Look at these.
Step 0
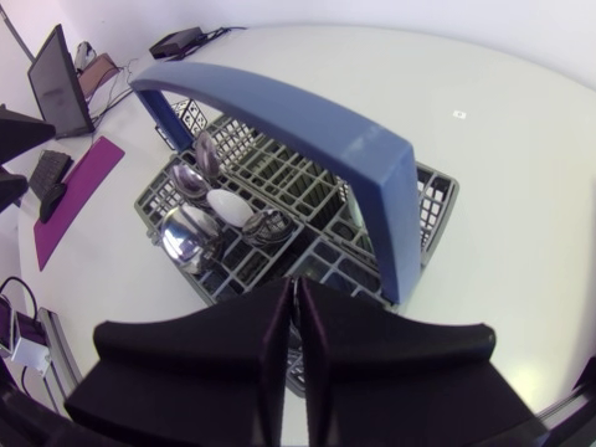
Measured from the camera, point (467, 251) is 23.9 centimeters away.
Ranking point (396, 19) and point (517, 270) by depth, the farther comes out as point (396, 19).
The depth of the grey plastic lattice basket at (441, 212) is 14.3 centimeters.
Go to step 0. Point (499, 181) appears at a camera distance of 26.1 centimeters.
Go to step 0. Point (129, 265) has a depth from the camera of 35.4 centimeters.
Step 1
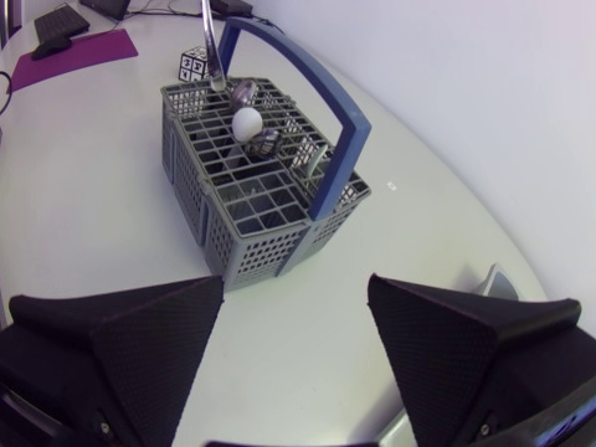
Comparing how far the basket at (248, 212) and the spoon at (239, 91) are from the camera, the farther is the spoon.
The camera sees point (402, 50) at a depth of 61.0 centimeters.
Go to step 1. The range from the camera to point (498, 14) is 38.1 centimeters.
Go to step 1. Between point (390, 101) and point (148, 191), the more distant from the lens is point (390, 101).
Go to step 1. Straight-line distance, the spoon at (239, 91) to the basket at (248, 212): 13.6 centimeters.
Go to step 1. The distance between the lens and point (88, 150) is 32.0 centimeters.
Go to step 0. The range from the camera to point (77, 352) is 30.1 centimeters.
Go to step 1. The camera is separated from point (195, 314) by 8.0 centimeters.
